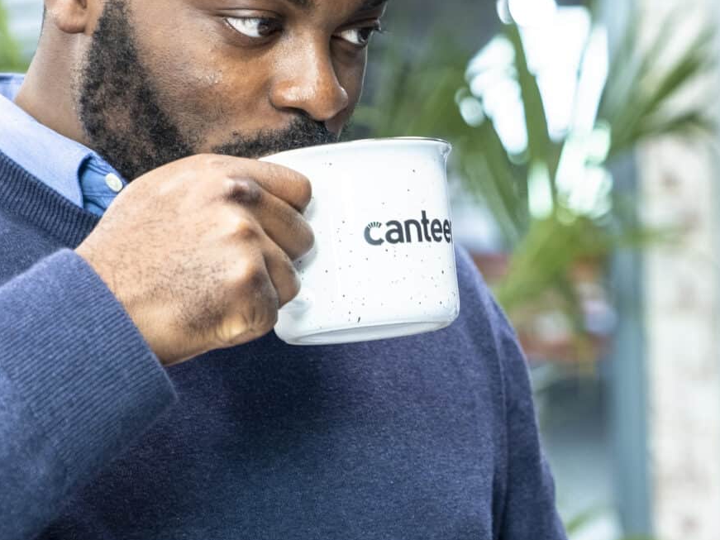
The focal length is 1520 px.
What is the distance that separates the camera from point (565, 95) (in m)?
2.40

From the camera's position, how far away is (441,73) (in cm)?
237

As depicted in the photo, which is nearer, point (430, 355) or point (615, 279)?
point (430, 355)

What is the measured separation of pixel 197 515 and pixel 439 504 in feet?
0.47

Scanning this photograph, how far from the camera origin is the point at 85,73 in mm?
859

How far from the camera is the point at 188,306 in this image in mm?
626

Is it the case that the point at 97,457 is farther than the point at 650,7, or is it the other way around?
the point at 650,7

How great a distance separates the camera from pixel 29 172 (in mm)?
864

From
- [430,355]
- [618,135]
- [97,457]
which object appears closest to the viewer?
[97,457]

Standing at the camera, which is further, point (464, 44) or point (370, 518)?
point (464, 44)

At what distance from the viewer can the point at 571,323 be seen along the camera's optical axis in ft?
7.92

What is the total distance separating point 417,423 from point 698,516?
6.36 feet

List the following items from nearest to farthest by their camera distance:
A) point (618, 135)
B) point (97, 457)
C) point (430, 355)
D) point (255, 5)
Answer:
point (97, 457), point (255, 5), point (430, 355), point (618, 135)

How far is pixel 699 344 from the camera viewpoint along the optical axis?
272cm

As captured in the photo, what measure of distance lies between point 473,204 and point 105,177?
170 centimetres

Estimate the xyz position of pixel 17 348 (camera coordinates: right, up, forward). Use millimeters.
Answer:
(-134, -31, 600)

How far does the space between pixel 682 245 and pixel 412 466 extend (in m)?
1.91

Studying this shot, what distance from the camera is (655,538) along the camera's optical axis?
2.71 metres

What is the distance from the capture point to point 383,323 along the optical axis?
69cm

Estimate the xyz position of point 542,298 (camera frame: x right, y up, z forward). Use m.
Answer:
(0.29, -0.05, 2.43)

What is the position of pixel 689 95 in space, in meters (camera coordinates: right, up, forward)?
(0.58, 0.31, 2.66)

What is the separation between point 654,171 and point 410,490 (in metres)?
1.94

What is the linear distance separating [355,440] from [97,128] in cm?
23
